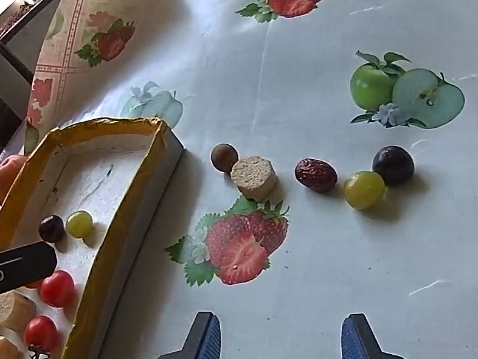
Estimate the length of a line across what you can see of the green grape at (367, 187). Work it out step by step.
Real size ≈ 2.7 cm
Edges: (345, 198), (382, 180)
Apparent size = √((382 - 345)² + (198 - 180)²) = 41 px
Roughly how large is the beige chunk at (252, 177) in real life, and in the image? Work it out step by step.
Real size ≈ 3.1 cm
Edges: (240, 191), (269, 161)
Apparent size = √((269 - 240)² + (191 - 161)²) = 42 px
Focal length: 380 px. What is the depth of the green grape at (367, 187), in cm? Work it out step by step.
Depth = focal length × real size / apparent size = 380 × 2.7 / 41 = 25.0 cm
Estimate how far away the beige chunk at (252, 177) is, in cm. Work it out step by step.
Depth = focal length × real size / apparent size = 380 × 3.1 / 42 = 28.0 cm
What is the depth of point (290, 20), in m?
0.34
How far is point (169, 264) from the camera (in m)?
0.27
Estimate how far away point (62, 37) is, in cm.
41.2
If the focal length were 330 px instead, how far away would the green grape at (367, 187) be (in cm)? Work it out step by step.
Depth = focal length × real size / apparent size = 330 × 2.7 / 41 = 21.7 cm
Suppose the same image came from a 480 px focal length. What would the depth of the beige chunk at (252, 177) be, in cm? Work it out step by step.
Depth = focal length × real size / apparent size = 480 × 3.1 / 42 = 35.4 cm
